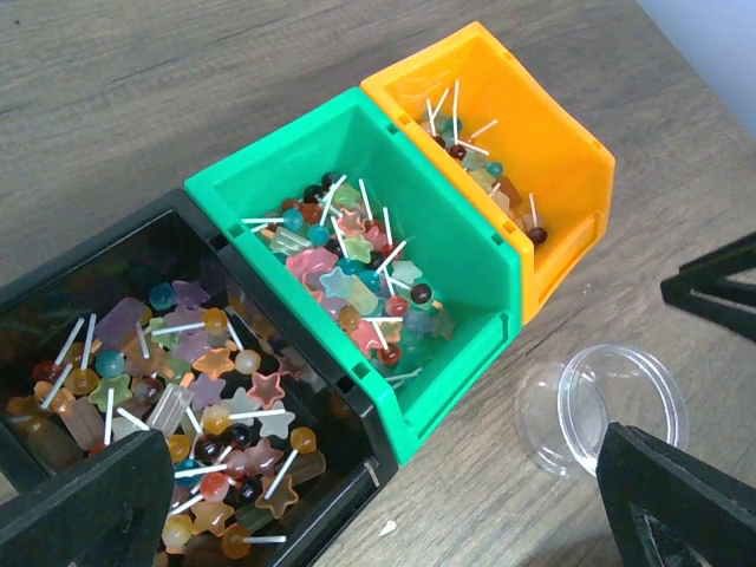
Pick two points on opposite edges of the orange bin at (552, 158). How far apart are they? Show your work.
Physical size ≈ 18.1 cm
Edge pixels: (434, 45), (581, 257)
Size in the image = √((581 - 434)² + (257 - 45)²) = 258 px
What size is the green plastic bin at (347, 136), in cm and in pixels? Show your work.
Physical size ≈ 18.2 cm
Edge pixels: (279, 130), (475, 380)
Size in the image = √((475 - 279)² + (380 - 130)²) = 318 px
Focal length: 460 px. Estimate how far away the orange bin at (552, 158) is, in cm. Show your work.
Depth = focal length · physical size / size in the image = 460 · 18.1 / 258 = 32.3 cm
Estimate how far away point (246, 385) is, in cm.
27.2
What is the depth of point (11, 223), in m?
0.27
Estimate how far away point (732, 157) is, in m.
0.49
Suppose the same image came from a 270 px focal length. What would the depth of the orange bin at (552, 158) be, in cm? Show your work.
Depth = focal length · physical size / size in the image = 270 · 18.1 / 258 = 18.9 cm
